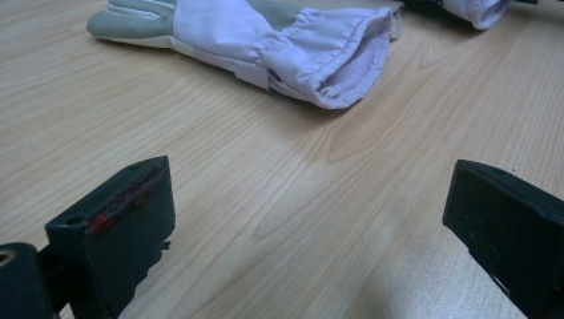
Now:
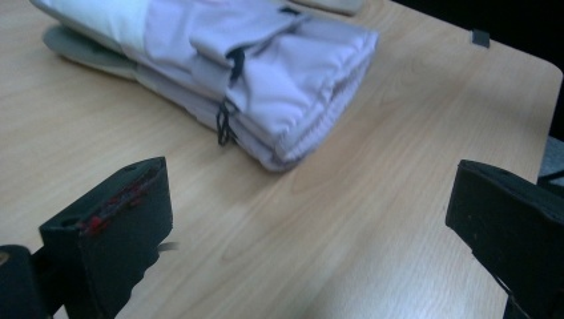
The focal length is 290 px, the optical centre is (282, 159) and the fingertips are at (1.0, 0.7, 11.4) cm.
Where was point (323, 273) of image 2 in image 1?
[376, 247]
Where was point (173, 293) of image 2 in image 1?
[201, 275]
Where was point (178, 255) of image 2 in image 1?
[205, 234]
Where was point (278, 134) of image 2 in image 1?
[302, 82]
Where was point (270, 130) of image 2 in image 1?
[297, 82]
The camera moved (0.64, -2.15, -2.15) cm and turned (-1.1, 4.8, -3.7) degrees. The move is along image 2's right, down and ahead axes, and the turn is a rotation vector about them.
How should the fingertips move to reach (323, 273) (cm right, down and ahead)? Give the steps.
Same point in image 1: (376, 247)
Lens distortion: small
Without the rotation = (376, 247) rotated by (1.1, -4.8, 3.7) degrees = (344, 244)
Shift in y = 244 − 273 = -29 px
Pixels from centre = 244 − 159 = 85 px
Depth = (focal length × move down − pixels from centre × move ahead) / shift = (290 × (-2.15) − 85 × (-2.15)) / (-29) = (-623.5 − (-182.75)) / (-29) = -440.75 / (-29) = 15.2 cm
Right of the camera = (x − centre x) × depth / focal length = (323 − 282) × 15.2 / 290 = 2.1 cm
Down from the camera = (y − centre y) × depth / focal length = (273 − 159) × 15.2 / 290 = 6.0 cm
Offset = (right, down, depth) − fingertips = (2.1, 6.0, 15.2) − (1.0, 0.7, 11.4) = (1.1, 5.3, 3.8) cm
Between the fingers? no
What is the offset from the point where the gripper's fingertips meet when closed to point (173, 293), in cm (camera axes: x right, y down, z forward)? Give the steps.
Same point in image 1: (201, 275)
Lens distortion: small
Without the rotation = (201, 275) rotated by (1.1, -4.8, 3.7) degrees = (167, 265)
Shift in y = 265 − 293 = -28 px
Pixels from centre = 265 − 159 = 106 px
Depth = (focal length × move down − pixels from centre × move ahead) / shift = (290 × (-2.15) − 106 × (-2.15)) / (-28) = (-623.5 − (-227.9)) / (-28) = -395.6 / (-28) = 14.1 cm
Right of the camera = (x − centre x) × depth / focal length = (173 − 282) × 14.1 / 290 = -5.3 cm
Down from the camera = (y − centre y) × depth / focal length = (293 − 159) × 14.1 / 290 = 6.5 cm
Offset = (right, down, depth) − fingertips = (-5.3, 6.5, 14.1) − (1.0, 0.7, 11.4) = (-6.3, 5.8, 2.7) cm
Between the fingers? no
